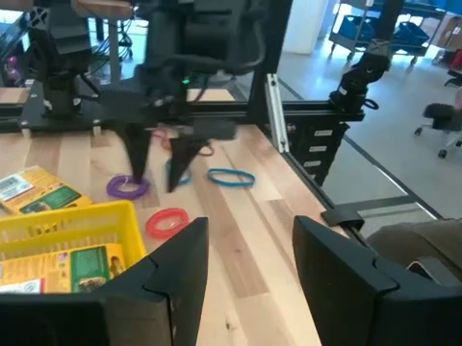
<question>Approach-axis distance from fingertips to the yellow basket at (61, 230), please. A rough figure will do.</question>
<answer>Approx. 18 centimetres.</answer>
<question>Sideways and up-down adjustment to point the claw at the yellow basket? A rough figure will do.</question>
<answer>Correction is 18 centimetres to the left and 10 centimetres down.</answer>
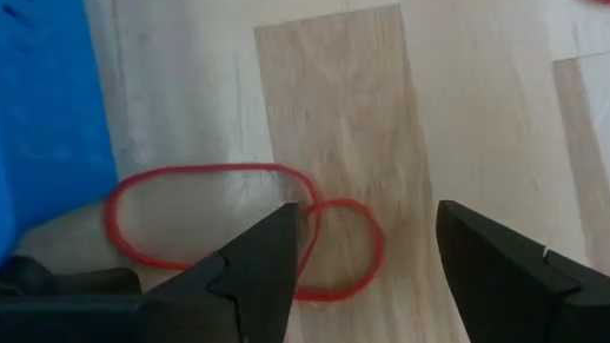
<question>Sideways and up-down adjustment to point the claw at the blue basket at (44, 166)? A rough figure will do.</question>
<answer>Correction is 7 centimetres to the left and 3 centimetres up.</answer>
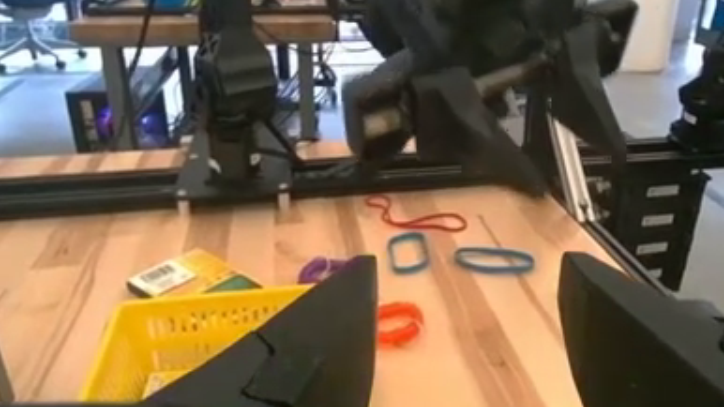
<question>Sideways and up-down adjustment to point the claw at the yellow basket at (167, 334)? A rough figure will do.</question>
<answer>Correction is 18 centimetres to the left and 19 centimetres down.</answer>
